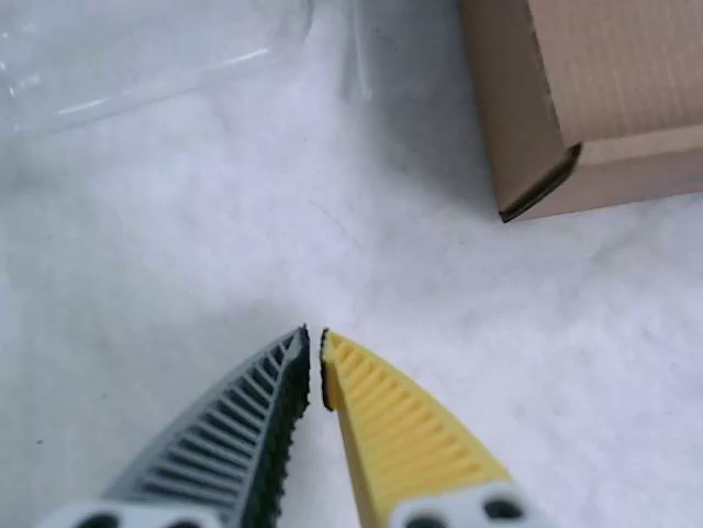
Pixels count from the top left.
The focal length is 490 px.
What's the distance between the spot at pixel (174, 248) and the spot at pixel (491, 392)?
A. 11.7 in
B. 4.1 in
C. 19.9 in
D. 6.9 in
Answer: B.
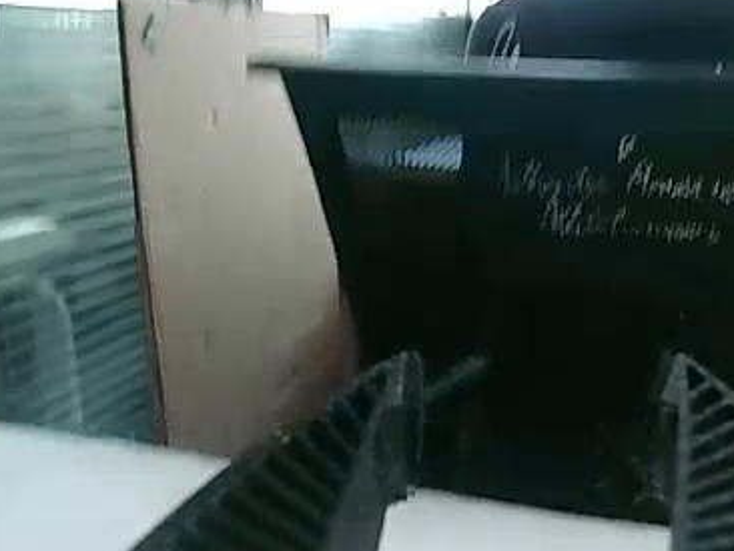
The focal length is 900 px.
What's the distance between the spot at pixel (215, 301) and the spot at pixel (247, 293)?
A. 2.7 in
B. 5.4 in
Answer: A.
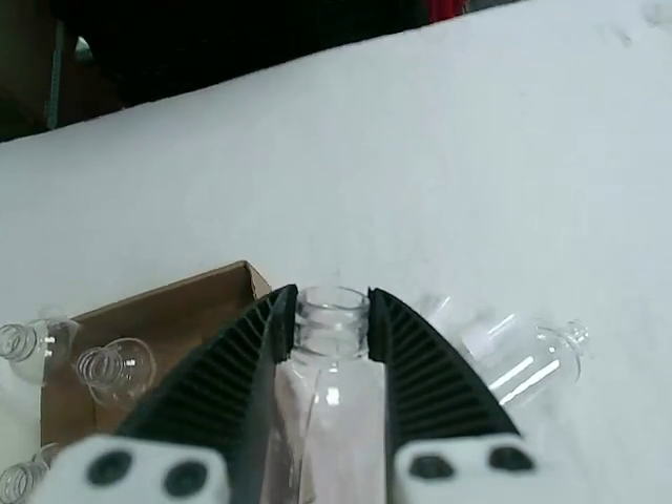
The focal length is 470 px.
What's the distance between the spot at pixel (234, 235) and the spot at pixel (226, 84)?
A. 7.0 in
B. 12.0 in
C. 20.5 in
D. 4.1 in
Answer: A.
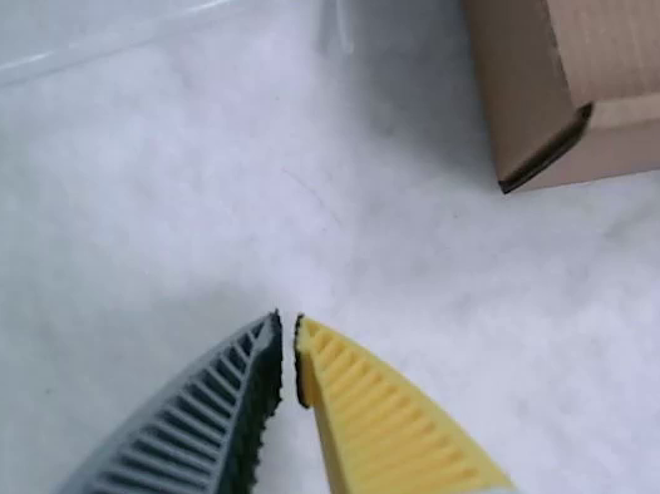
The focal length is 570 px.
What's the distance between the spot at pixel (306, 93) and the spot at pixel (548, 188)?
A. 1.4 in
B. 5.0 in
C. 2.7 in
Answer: C.
